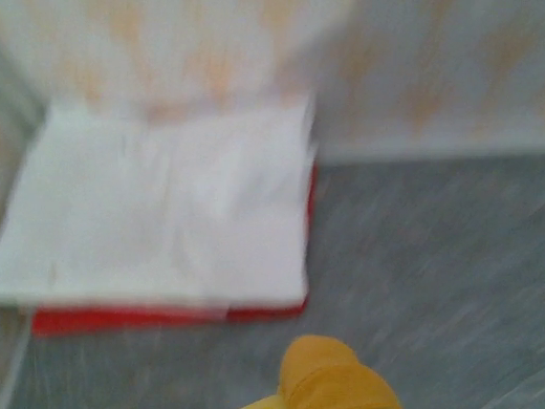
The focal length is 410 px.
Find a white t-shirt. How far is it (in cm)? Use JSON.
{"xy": [161, 211], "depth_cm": 37.3}
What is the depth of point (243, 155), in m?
0.392
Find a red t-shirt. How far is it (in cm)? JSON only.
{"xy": [151, 317], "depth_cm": 37.7}
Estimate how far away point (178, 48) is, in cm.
39.6
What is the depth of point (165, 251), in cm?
35.3
